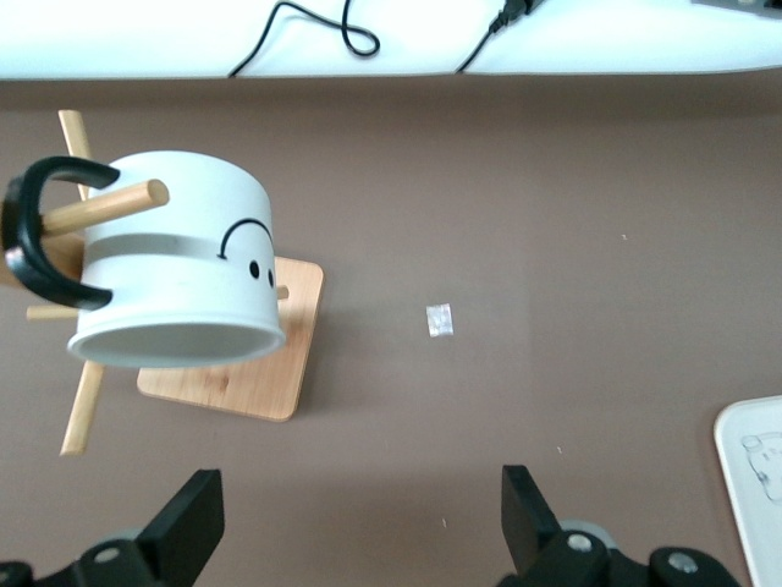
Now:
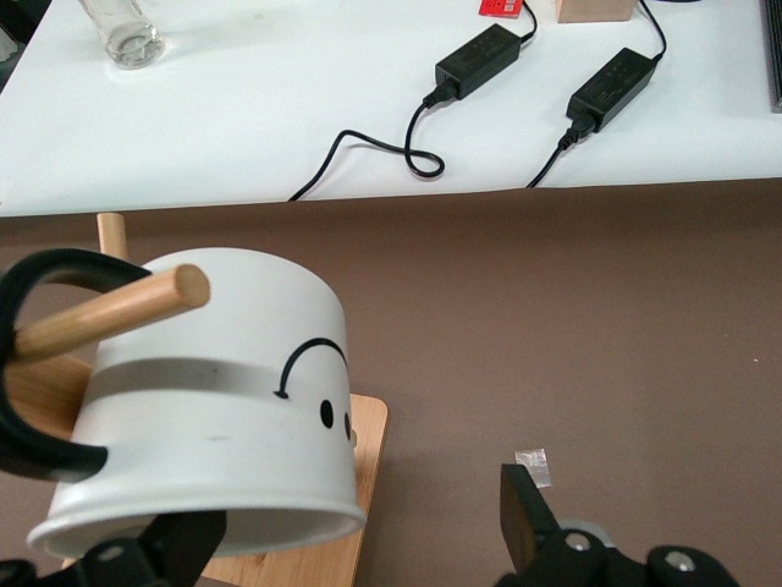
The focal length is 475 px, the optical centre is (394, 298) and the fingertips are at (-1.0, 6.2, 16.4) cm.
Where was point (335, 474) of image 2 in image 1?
[262, 307]
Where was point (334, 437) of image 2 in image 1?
[260, 284]
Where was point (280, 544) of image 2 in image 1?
[233, 358]
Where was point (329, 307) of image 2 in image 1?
[255, 195]
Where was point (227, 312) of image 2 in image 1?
[180, 202]
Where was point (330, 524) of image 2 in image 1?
[263, 341]
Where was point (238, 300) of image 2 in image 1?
[187, 192]
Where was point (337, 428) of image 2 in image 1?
[263, 278]
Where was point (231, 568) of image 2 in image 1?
[201, 393]
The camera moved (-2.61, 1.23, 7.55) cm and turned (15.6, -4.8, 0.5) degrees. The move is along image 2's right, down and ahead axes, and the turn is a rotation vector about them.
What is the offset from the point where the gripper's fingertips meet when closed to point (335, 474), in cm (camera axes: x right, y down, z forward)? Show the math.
In image 1: (262, 307)
Lens distortion: small
Corrected for the turn = (262, 307) rotated by (-15.6, 4.8, -0.5) degrees = (300, 440)
Disparity in x = 300 - 335 = -35 px
Pixels from centre = 300 - 394 = -94 px
Depth = (focal length * move right - pixels from centre * move ahead) / disparity = (475 * (-2.61) - (-94) * 7.55) / (-35) = (-1239.75 - (-709.7)) / (-35) = -530.05 / (-35) = 15.1 cm
Right of the camera = (x - centre x) * depth / focal length = (335 - 394) * 15.1 / 475 = -1.9 cm
Down from the camera = (y - centre y) * depth / focal length = (474 - 298) * 15.1 / 475 = 5.6 cm
From the fingertips = (right, down, depth) - fingertips = (-1.9, 5.6, 15.1) - (-1.0, 6.2, 16.4) = (-0.9, -0.6, -1.3) cm
Between the fingers? yes
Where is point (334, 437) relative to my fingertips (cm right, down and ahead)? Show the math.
In image 1: (260, 284)
Lens distortion: small
Corrected for the turn = (260, 284) rotated by (-15.6, 4.8, -0.5) degrees = (299, 416)
Disparity in x = 299 - 334 = -35 px
Pixels from centre = 299 - 394 = -95 px
Depth = (focal length * move right - pixels from centre * move ahead) / disparity = (475 * (-2.61) - (-95) * 7.55) / (-35) = (-1239.75 - (-717.25)) / (-35) = -522.5 / (-35) = 14.9 cm
Right of the camera = (x - centre x) * depth / focal length = (334 - 394) * 14.9 / 475 = -1.9 cm
Down from the camera = (y - centre y) * depth / focal length = (437 - 298) * 14.9 / 475 = 4.4 cm
From the fingertips = (right, down, depth) - fingertips = (-1.9, 4.4, 14.9) - (-1.0, 6.2, 16.4) = (-0.9, -1.8, -1.5) cm
Between the fingers? no
